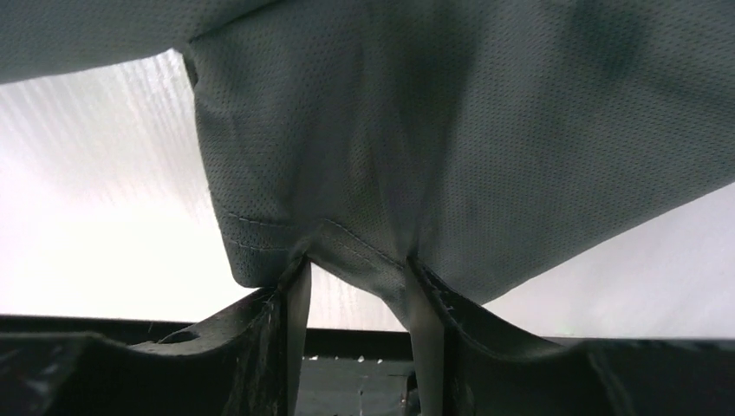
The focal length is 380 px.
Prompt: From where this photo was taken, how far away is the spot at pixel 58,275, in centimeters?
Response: 17.3 cm.

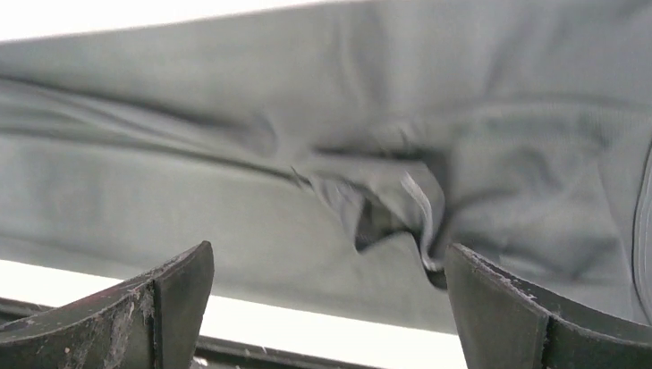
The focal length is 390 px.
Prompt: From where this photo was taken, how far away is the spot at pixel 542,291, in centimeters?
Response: 9.5 cm.

